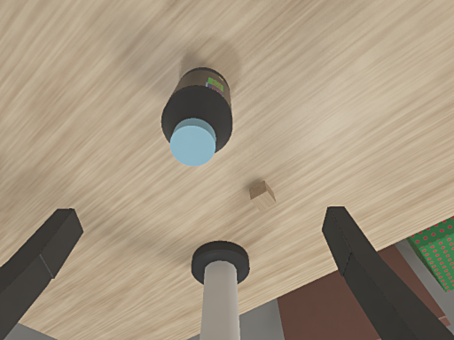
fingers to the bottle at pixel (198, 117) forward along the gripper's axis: 94 mm
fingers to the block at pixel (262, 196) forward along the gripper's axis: 176 mm
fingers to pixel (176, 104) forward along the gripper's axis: 107 mm
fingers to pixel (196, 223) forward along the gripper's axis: 198 mm
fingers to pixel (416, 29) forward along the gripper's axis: 202 mm
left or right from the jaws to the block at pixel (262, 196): right
